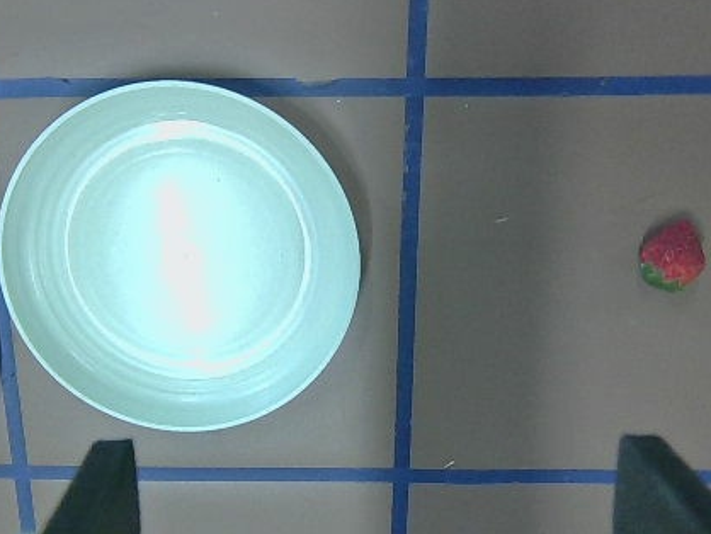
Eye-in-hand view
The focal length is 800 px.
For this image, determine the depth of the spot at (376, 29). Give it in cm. 41.7
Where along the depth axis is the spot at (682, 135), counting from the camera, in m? 0.437
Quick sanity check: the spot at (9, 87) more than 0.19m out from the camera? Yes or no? Yes.
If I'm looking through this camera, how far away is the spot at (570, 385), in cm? 48.1
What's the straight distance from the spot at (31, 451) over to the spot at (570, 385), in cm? 33.2
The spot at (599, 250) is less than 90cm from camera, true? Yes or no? Yes.
